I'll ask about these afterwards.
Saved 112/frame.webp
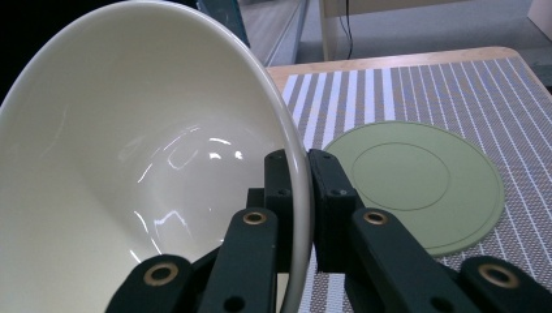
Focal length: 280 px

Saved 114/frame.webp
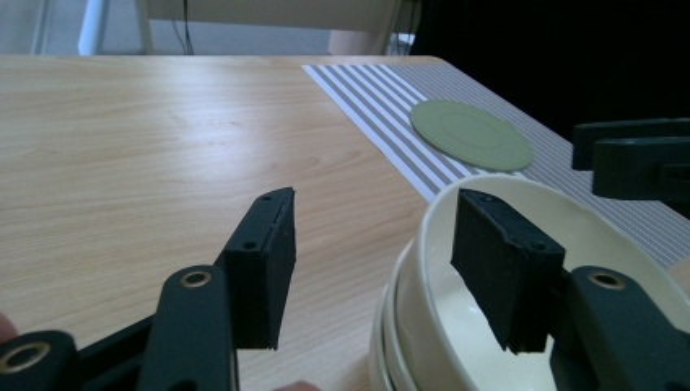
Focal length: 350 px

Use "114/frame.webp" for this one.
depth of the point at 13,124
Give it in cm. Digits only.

29.5

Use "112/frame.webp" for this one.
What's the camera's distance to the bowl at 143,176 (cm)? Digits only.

17.0

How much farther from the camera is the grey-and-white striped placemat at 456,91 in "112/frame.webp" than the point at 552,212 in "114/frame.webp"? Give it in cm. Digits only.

17.2

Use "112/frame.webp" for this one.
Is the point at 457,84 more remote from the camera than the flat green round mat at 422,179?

Yes.

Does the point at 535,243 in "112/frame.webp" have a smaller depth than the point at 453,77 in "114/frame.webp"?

Yes.

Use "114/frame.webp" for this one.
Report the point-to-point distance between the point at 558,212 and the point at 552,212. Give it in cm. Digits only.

0.3

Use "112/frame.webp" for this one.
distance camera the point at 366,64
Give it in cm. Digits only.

42.7

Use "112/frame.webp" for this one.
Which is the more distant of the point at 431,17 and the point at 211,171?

point at 431,17

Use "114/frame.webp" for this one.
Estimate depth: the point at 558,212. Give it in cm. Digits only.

16.5

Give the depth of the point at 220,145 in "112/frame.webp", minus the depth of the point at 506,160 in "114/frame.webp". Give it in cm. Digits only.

-25.2

